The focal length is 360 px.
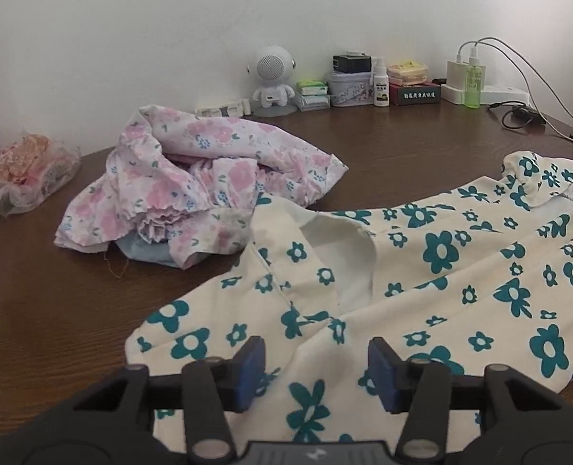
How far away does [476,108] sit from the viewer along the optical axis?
0.61 metres

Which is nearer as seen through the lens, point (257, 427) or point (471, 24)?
point (257, 427)

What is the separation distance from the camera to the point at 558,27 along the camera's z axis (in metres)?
0.65

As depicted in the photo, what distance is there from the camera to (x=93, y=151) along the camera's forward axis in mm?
653

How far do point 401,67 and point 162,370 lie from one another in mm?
699

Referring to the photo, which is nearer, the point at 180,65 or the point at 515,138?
the point at 515,138

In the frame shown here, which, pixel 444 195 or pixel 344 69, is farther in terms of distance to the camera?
pixel 344 69

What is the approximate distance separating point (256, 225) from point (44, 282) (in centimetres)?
23.1

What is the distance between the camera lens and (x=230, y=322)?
0.686 feet

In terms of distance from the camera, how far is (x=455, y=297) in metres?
0.20

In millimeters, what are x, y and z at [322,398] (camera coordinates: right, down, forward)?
(16, 78, 154)

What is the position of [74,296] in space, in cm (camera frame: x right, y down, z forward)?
(-18.8, 5.2, 27.0)

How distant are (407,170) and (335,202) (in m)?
0.11

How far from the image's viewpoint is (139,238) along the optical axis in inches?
11.12

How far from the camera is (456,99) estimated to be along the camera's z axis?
63.0cm

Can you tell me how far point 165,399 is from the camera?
3.46 inches

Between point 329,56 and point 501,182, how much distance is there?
1.570 ft

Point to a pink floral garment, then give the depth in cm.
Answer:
[202, 192], 27.9 cm

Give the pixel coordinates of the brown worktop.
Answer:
(29, 307)
